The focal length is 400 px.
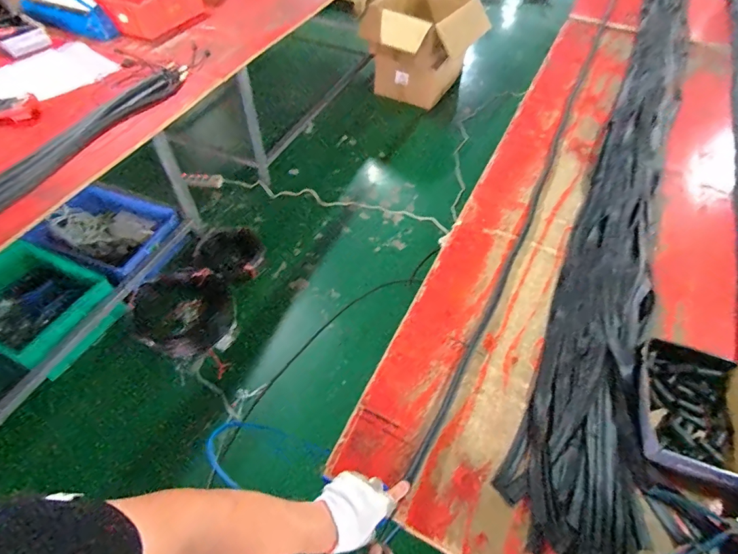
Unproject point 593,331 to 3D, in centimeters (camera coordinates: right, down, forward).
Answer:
(51.2, 12.3, 91.5)

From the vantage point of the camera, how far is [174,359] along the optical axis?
1.62 metres

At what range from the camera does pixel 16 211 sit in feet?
3.70

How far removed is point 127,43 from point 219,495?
2037 millimetres

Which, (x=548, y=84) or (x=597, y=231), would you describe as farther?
(x=548, y=84)

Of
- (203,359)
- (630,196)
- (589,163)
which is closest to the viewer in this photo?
(630,196)

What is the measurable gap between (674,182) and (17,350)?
2.37m

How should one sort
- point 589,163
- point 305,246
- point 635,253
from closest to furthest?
1. point 635,253
2. point 589,163
3. point 305,246

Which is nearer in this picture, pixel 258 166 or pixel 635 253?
pixel 635 253

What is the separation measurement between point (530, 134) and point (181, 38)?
1.56 meters

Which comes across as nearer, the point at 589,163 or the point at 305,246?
the point at 589,163

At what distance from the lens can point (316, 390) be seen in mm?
1571

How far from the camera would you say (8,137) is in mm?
1409

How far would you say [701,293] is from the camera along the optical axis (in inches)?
42.67

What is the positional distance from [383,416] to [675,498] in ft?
1.78

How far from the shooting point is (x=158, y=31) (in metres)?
1.86

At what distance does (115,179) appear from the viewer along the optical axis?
192.3cm

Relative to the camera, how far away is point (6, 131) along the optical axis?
1395mm

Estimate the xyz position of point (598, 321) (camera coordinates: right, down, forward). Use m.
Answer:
(0.531, 0.104, 0.930)

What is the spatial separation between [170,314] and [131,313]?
146 millimetres

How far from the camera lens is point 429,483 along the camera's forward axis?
738 millimetres

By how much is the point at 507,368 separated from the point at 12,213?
136.9 centimetres

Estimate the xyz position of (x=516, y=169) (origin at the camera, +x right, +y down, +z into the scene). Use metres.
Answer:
(0.478, -0.349, 1.301)
